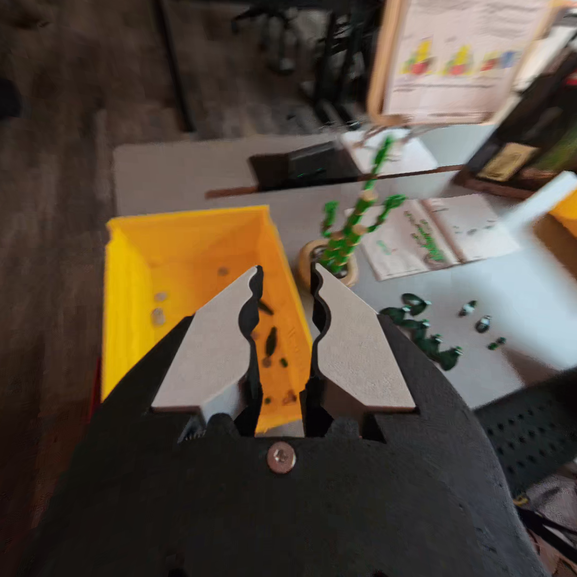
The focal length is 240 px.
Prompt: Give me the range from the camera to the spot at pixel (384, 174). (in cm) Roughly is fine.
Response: about 60 cm

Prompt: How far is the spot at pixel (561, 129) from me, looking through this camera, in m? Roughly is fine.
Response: about 0.49 m

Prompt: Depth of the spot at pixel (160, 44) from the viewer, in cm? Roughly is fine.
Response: about 204 cm

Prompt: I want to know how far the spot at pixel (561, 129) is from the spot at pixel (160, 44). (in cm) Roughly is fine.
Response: about 285 cm

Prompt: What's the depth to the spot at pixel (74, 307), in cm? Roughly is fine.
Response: about 105 cm

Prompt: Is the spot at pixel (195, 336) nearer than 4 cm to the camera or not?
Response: no

